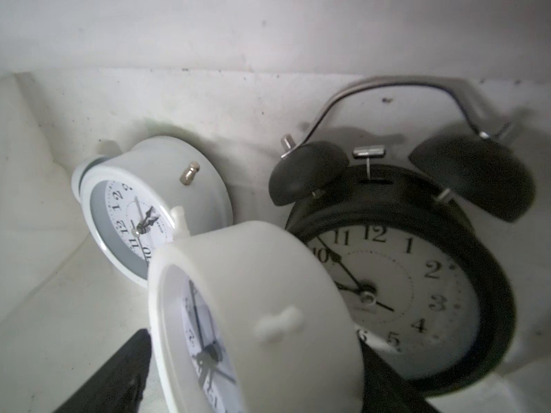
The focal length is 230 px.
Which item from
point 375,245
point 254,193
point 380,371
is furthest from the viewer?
point 254,193

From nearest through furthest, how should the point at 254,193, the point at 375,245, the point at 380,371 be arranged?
the point at 380,371 → the point at 375,245 → the point at 254,193

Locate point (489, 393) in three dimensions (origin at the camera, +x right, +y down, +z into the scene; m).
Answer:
(0.108, 0.088, 0.129)

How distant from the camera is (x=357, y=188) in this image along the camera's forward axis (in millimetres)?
96

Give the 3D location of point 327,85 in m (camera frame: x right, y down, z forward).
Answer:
(0.019, -0.043, 0.091)

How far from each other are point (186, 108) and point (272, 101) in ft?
0.170

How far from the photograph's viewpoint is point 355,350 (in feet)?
0.241

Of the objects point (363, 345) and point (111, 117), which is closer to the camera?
point (363, 345)

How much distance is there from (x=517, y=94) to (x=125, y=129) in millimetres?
178

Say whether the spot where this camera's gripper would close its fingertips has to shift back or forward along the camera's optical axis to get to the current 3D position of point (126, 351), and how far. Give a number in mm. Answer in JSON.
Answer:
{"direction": "back", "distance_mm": 21}

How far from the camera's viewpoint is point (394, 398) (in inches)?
2.53

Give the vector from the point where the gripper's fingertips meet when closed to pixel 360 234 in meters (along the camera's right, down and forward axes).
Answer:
(0.044, -0.040, 0.004)

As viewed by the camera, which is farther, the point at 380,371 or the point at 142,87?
the point at 142,87

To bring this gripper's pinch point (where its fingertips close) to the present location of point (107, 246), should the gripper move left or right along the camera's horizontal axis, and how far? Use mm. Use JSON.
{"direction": "left", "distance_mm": 105}

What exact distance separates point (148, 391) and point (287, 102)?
0.207 metres

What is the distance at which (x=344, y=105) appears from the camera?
0.092m

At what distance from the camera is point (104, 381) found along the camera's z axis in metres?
0.061

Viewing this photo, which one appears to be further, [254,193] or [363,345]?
[254,193]

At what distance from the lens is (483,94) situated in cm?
8.3

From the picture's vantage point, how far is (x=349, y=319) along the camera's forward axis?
2.98 inches

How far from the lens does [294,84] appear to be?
9.5cm

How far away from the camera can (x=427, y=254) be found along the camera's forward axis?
3.69 inches

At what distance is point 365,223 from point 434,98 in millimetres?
46

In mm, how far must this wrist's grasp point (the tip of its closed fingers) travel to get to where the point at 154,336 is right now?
53

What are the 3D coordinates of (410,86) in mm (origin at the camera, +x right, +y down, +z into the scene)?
(46, -38, 85)

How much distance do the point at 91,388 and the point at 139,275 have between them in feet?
0.328

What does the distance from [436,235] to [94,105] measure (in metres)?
0.188
